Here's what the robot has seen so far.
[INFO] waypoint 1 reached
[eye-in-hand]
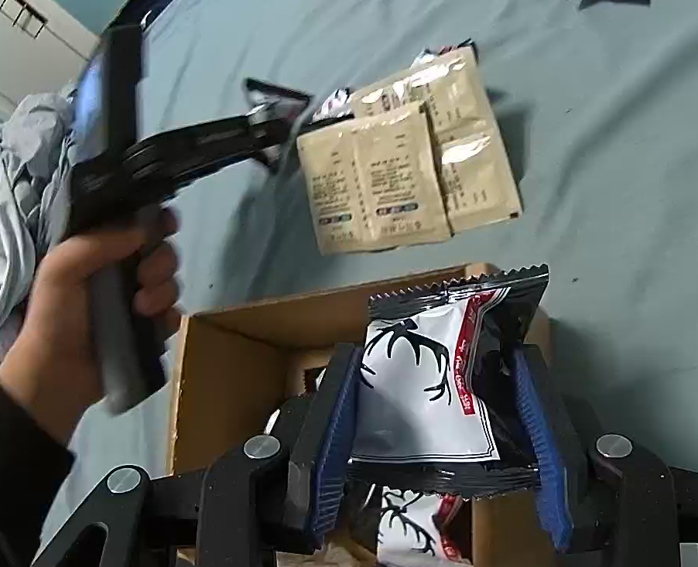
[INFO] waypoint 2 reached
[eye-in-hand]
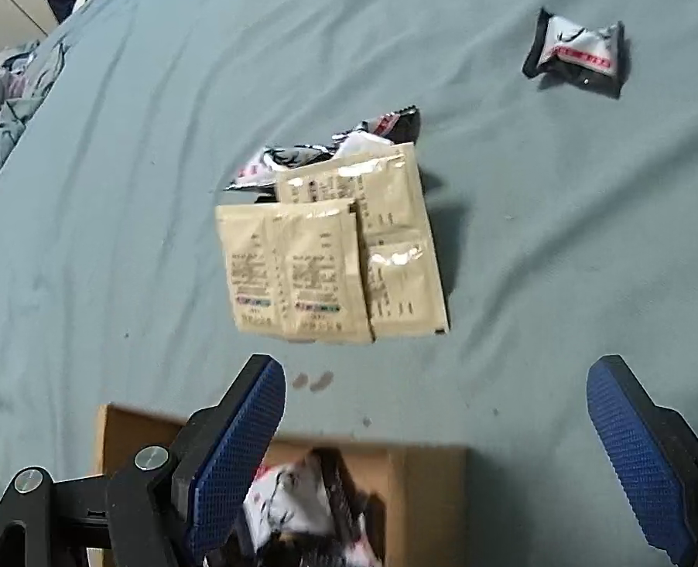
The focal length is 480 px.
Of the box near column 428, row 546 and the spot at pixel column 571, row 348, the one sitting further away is the spot at pixel column 571, row 348.
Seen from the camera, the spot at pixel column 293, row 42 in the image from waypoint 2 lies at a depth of thirty-six centimetres.
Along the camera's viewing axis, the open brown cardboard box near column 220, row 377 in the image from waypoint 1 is twenty-six centimetres out.
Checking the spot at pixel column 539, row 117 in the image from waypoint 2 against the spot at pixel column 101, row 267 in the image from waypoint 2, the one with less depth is the spot at pixel column 539, row 117 in the image from waypoint 2.
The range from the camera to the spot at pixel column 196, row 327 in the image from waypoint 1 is twenty-five centimetres.
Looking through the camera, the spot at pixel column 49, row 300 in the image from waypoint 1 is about twenty-two centimetres away.
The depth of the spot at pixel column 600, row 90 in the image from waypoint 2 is twenty-two centimetres.
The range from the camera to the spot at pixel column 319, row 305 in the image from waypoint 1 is twenty-one centimetres.
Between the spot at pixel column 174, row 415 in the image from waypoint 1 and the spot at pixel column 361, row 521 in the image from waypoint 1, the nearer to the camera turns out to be the spot at pixel column 361, row 521 in the image from waypoint 1.
